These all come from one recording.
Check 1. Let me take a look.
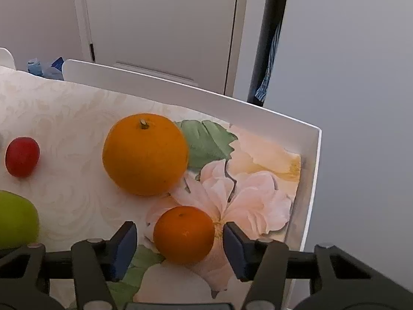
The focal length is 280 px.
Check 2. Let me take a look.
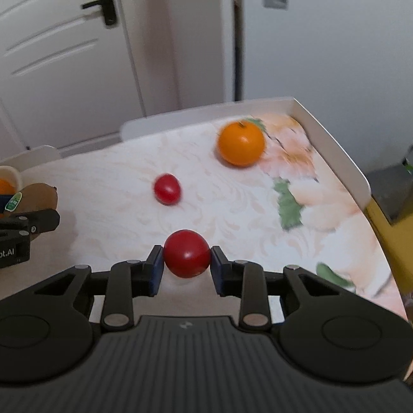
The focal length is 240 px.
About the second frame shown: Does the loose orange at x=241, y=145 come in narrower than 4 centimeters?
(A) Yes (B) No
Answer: (B)
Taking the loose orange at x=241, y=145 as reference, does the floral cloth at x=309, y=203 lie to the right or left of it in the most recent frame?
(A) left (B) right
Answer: (B)
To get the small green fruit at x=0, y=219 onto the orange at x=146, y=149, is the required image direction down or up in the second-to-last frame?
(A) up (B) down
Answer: (A)
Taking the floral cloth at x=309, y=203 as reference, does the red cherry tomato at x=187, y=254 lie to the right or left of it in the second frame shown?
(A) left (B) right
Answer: (A)
